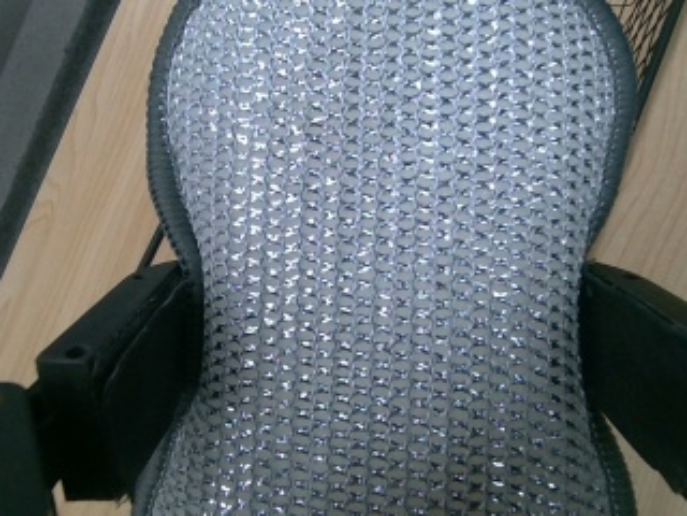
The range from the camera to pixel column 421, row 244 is 3.1 in.
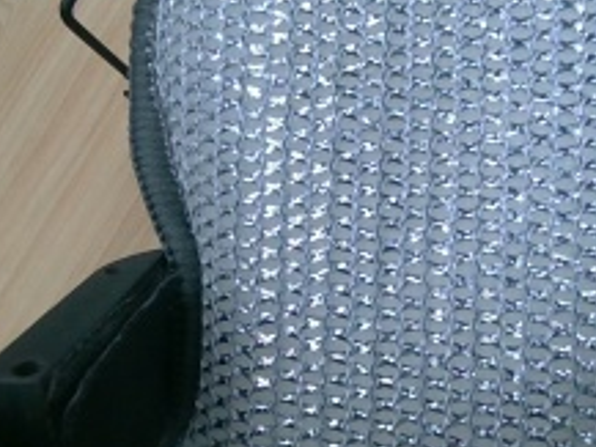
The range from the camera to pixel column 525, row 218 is 3.0 in.
